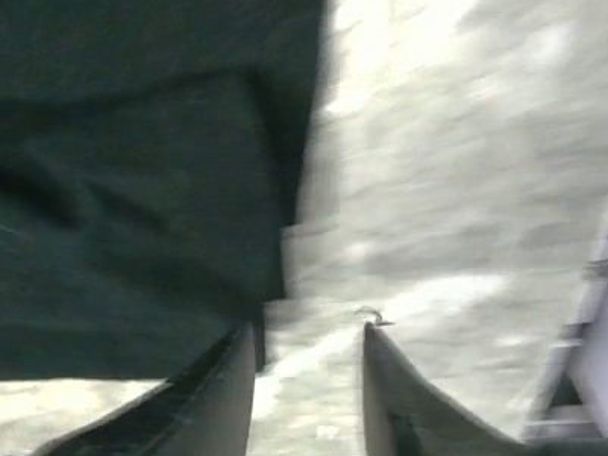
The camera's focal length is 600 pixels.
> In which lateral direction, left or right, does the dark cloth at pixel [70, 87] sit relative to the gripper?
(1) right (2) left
(2)
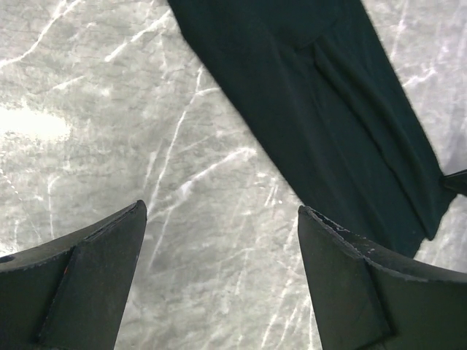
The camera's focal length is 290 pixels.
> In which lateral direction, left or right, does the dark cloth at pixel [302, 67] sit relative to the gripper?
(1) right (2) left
(1)
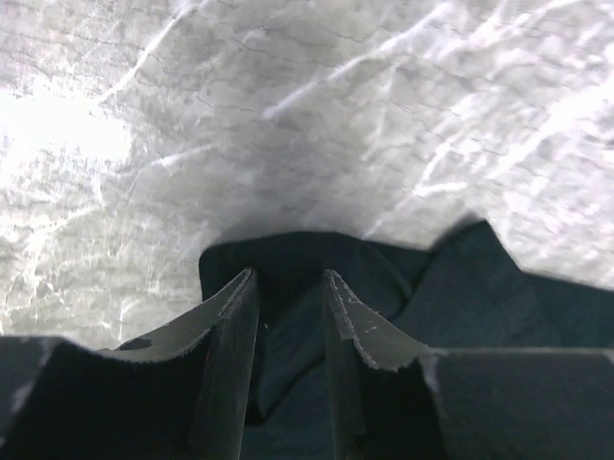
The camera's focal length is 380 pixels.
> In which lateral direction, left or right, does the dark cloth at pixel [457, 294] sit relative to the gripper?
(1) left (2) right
(2)
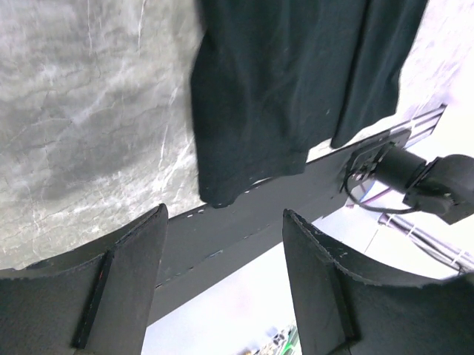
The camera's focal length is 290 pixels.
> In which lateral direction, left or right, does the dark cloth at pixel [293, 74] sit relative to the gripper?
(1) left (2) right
(2)
